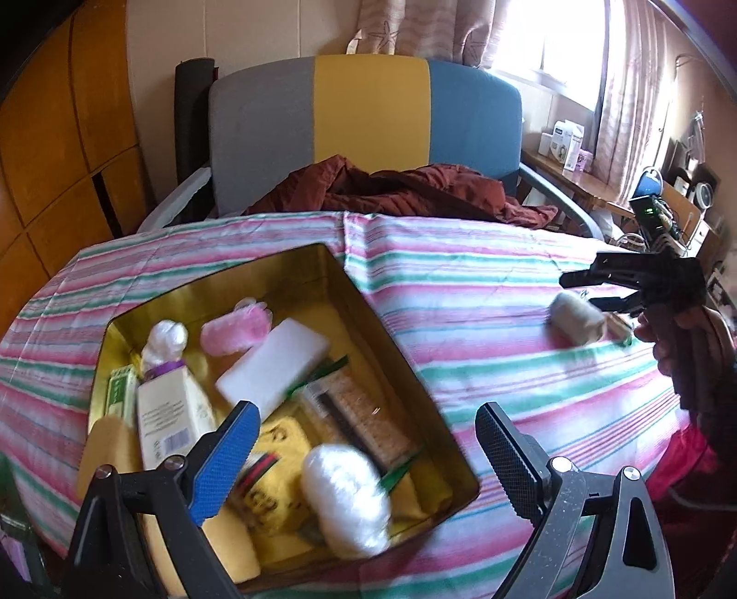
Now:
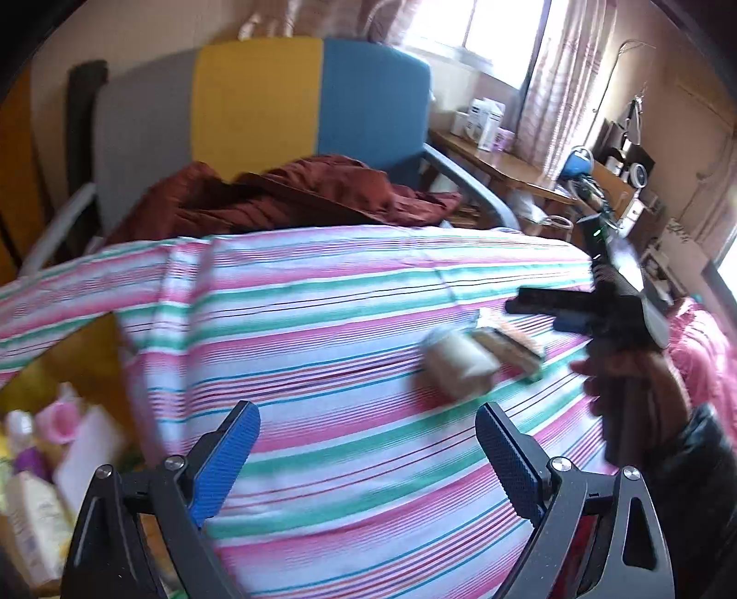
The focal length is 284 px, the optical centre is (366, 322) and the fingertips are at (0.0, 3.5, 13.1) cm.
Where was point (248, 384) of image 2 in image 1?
[437, 315]
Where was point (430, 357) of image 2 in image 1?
[559, 314]
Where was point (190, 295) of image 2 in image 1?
[366, 253]
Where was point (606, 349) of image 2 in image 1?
[672, 308]
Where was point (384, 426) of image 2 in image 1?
[536, 354]
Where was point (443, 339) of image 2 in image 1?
[568, 301]
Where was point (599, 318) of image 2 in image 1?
[663, 279]
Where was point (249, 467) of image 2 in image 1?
[449, 371]
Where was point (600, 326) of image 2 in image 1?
[665, 289]
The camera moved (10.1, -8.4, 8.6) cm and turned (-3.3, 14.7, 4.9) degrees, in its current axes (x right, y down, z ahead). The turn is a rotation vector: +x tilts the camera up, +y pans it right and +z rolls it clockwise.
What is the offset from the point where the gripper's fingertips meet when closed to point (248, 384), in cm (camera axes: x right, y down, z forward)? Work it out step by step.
In image 1: (437, 315)
Lens distortion: too large to triangulate
Depth by eye: about 22.8 cm
Right of the camera: about -10.4 cm
Down from the camera: about 5.4 cm
Offset = (right, down, depth) - fingertips = (-10.4, 5.4, 22.8) - (0.0, 3.5, 13.1) = (-10.4, 1.9, 9.7) cm
Would closing now pinch that exact spot? no
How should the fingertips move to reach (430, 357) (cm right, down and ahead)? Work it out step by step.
In image 1: (559, 314)
Lens distortion: too large to triangulate
Depth by eye: about 26.7 cm
Right of the camera = (x - centre x) * depth / focal length = (430 - 366) * 26.7 / 284 = 6.0 cm
Down from the camera = (y - centre y) * depth / focal length = (357 - 322) * 26.7 / 284 = 3.3 cm
Offset = (right, down, depth) - fingertips = (6.0, 3.3, 26.7) - (0.0, 3.5, 13.1) = (6.0, -0.2, 13.6) cm
Would closing now pinch that exact spot? no
